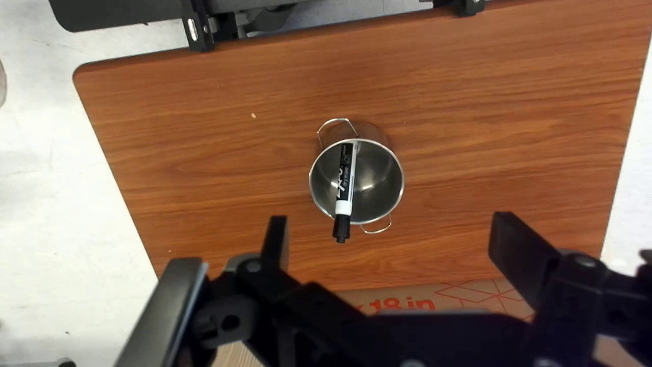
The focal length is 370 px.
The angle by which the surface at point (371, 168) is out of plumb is 83°.
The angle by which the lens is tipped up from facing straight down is 28°.
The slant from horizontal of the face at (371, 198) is 88°.
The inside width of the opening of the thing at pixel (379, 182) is 0.093 metres.
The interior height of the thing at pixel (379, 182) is 0.069 metres.
